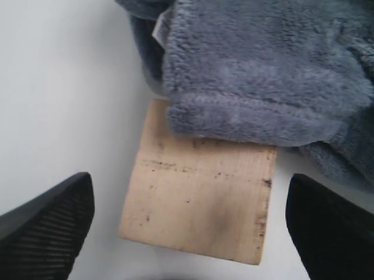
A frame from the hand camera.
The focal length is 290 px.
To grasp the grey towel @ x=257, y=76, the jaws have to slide right.
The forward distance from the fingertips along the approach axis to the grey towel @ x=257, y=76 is 4 centimetres.
